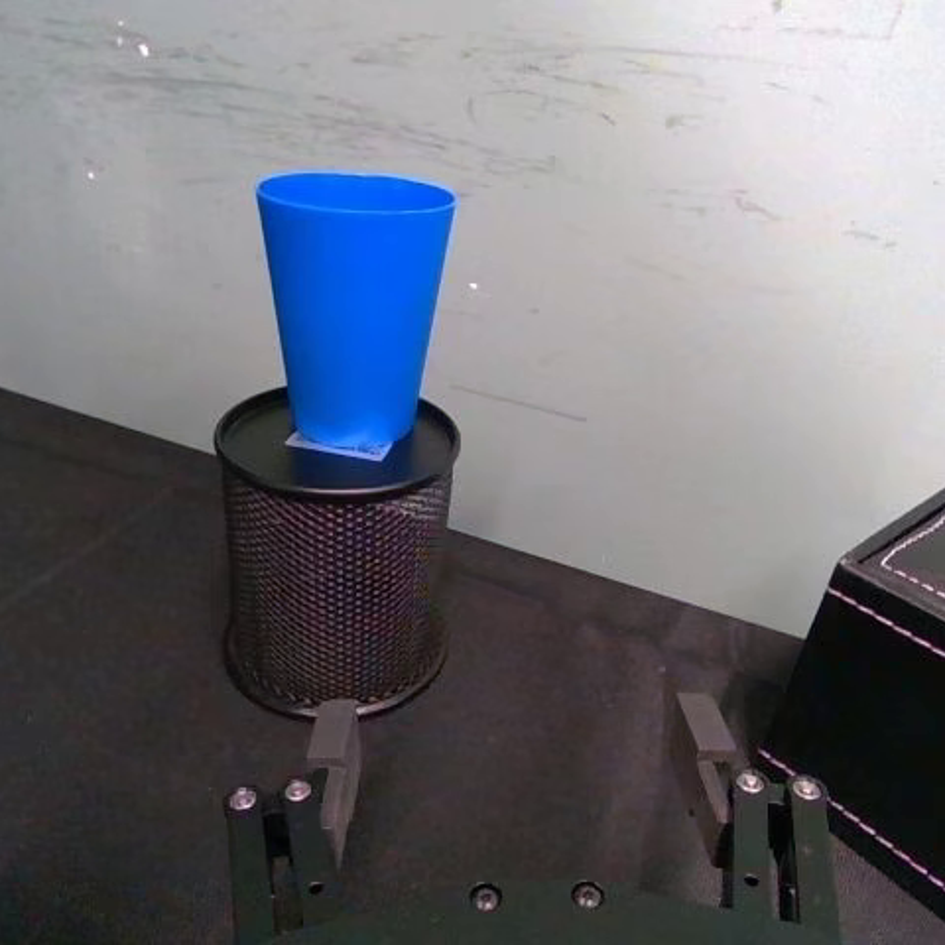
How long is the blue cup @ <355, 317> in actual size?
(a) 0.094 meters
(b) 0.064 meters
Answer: a
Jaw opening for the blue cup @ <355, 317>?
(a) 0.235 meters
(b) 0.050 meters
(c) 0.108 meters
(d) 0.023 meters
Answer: b
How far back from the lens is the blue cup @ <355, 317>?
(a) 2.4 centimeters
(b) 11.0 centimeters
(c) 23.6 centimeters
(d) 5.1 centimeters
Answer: c
